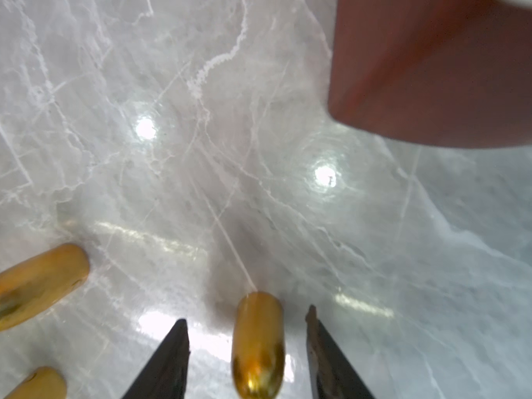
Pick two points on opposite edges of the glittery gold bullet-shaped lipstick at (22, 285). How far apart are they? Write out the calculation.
True size ≈ 1.7 cm
Edge pixels: (12, 266), (37, 313)
Size in the image = √((37 - 12)² + (313 - 266)²) = 53 px
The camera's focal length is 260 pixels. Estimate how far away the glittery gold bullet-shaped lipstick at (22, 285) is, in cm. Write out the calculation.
Distance = focal length · true size / size in the image = 260 · 1.7 / 53 = 8.3 cm
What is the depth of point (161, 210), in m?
0.11
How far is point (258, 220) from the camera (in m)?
0.11
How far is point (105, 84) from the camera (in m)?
0.11
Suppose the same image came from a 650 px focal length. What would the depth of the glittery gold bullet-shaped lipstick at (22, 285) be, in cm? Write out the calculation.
Distance = focal length · true size / size in the image = 650 · 1.7 / 53 = 20.8 cm
